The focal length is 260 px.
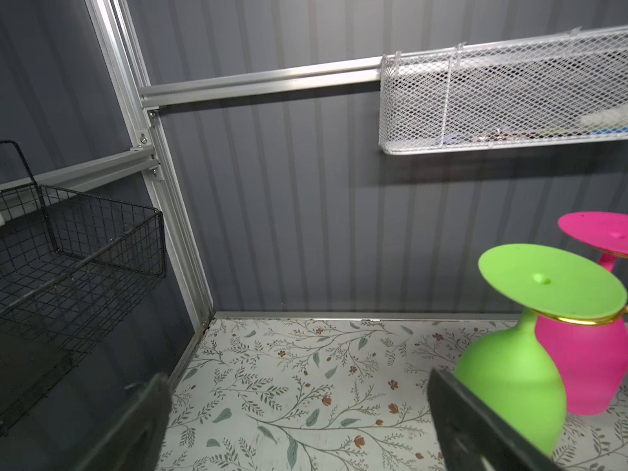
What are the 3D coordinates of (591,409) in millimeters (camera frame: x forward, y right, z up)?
(274, 271, -160)

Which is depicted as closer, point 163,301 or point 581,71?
point 581,71

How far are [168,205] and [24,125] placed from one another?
25.0 cm

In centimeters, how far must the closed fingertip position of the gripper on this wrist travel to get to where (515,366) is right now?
20.6

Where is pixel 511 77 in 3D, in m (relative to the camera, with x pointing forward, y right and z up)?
(0.351, 0.250, 0.189)

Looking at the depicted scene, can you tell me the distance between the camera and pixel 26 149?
30.2 centimetres

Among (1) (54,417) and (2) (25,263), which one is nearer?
(2) (25,263)

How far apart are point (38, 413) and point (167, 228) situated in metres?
0.325

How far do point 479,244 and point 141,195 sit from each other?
26.36 inches

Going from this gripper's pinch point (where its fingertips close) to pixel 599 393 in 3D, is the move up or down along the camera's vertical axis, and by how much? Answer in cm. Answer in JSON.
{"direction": "down", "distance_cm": 9.0}

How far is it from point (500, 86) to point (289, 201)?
0.364 metres

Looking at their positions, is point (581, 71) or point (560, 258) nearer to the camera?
point (560, 258)

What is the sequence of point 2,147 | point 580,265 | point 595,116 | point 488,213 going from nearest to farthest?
point 580,265
point 2,147
point 595,116
point 488,213

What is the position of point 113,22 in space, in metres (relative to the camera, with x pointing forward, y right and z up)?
(0.408, -0.325, 0.320)

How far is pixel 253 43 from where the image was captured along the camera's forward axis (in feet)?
1.412

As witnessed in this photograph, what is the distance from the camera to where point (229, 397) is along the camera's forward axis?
1.498 feet

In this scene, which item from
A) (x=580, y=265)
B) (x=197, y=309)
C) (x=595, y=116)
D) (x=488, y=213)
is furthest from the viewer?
(x=197, y=309)

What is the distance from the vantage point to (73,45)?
0.363 m

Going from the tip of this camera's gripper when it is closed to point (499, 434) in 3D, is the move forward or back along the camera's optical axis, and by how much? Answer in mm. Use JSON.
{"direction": "back", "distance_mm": 27}

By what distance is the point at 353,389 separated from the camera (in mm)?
456

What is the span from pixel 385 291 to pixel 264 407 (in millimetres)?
338

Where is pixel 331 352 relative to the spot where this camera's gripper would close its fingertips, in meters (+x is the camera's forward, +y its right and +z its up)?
(0.430, 0.040, -0.165)

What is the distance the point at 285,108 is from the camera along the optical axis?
18.39 inches

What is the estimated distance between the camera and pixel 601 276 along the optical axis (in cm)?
18.5

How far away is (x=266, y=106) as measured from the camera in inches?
18.44

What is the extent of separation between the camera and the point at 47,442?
0.316 metres

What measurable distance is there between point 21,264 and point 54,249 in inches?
1.40
